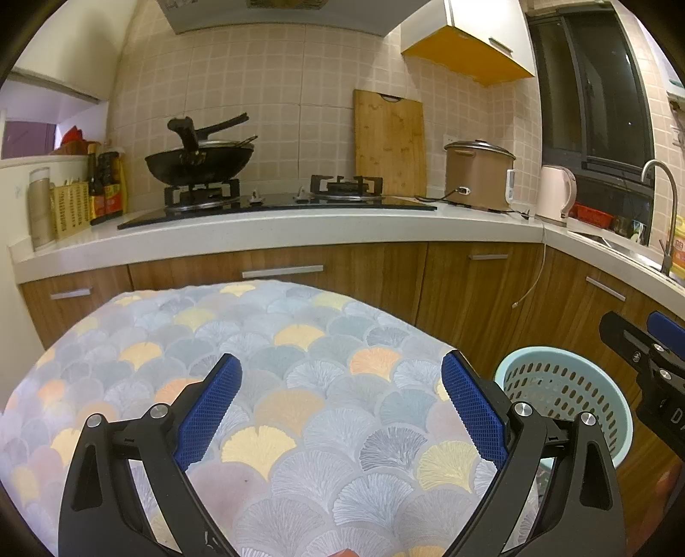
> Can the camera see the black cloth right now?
no
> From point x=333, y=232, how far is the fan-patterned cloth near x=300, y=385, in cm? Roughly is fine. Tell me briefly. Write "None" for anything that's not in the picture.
28cm or so.
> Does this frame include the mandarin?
no
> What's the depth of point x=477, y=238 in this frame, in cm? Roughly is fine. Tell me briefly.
The depth is 55cm.
